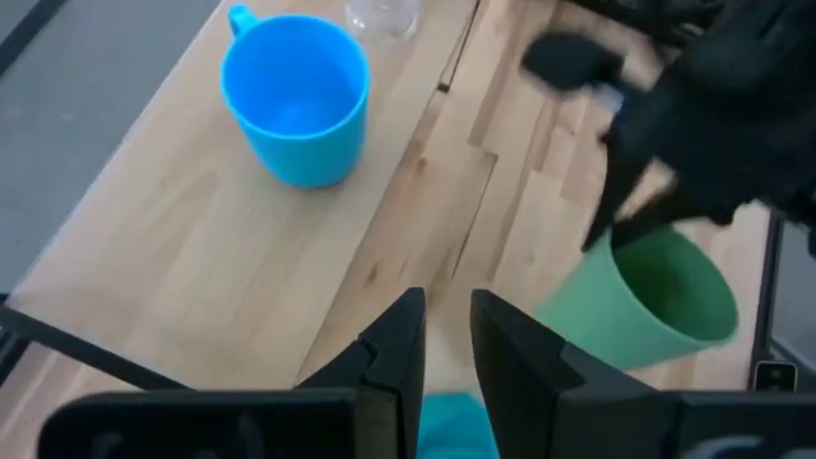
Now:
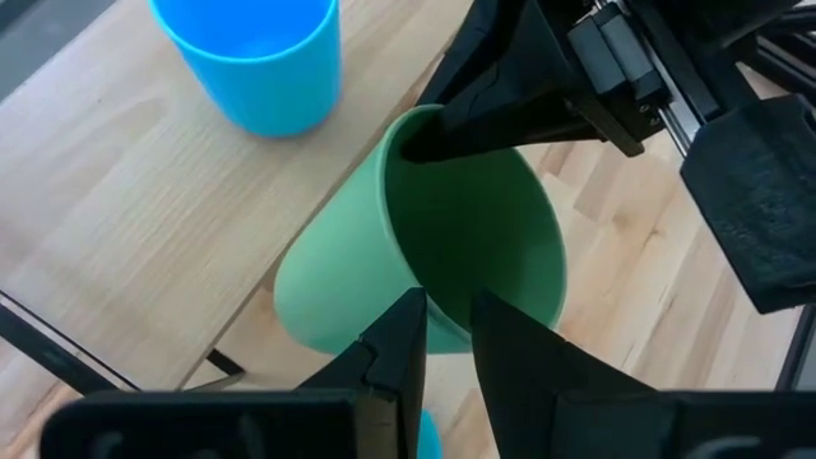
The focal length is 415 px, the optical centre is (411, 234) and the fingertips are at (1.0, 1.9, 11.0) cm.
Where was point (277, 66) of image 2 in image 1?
[322, 141]
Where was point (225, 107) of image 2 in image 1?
[274, 170]
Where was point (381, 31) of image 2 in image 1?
[387, 76]
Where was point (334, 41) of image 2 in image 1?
[363, 113]
